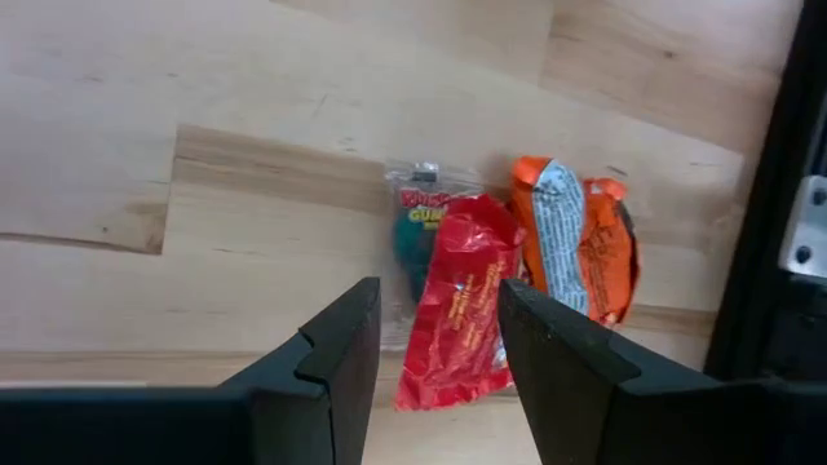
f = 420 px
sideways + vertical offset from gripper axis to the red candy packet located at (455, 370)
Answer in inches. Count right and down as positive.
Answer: 0.2, 1.8
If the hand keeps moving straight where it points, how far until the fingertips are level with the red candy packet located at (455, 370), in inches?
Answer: 1.1
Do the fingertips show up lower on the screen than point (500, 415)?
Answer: no
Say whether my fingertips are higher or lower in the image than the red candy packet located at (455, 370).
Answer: higher
